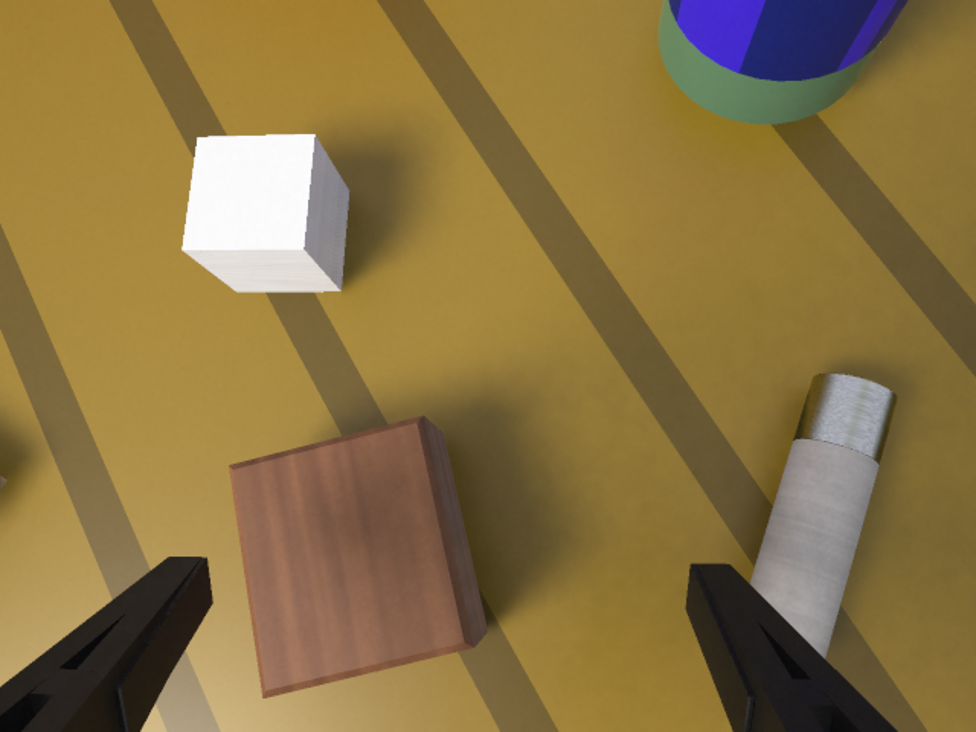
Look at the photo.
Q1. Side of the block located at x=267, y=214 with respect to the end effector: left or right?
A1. left

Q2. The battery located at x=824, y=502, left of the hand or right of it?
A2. right

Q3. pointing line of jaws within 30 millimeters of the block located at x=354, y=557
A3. Yes

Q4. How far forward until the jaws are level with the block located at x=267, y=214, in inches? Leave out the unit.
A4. 2.0

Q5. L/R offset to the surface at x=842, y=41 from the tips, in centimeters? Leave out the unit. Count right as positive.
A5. 6.7

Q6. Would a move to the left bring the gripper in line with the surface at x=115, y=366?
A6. Yes

